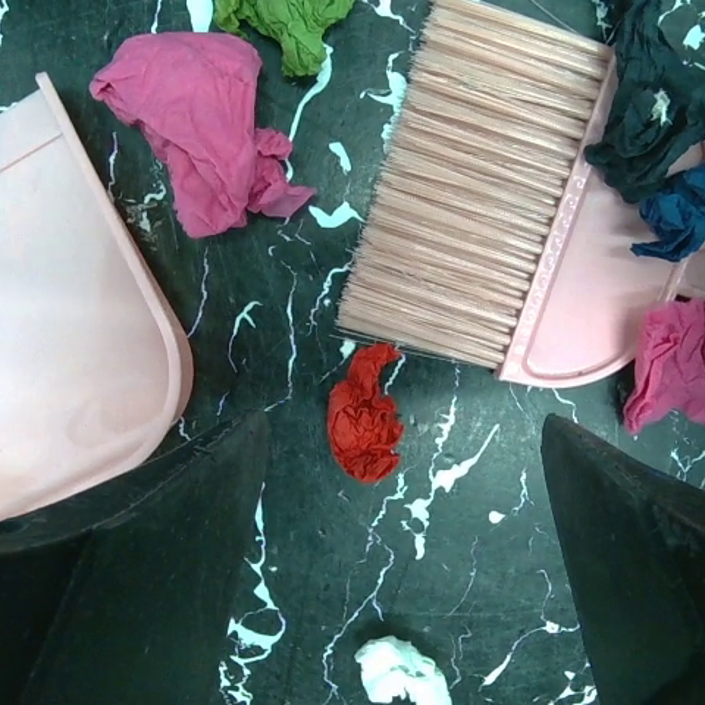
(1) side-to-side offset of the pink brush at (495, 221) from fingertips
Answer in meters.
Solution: 0.031 meters to the right
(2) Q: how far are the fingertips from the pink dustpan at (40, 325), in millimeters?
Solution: About 148 millimeters
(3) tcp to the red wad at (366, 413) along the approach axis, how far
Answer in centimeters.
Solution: About 3.5 centimeters
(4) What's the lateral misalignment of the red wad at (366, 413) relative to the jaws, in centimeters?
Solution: 1.4 centimeters to the left
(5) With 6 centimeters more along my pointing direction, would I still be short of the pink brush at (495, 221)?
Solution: Yes
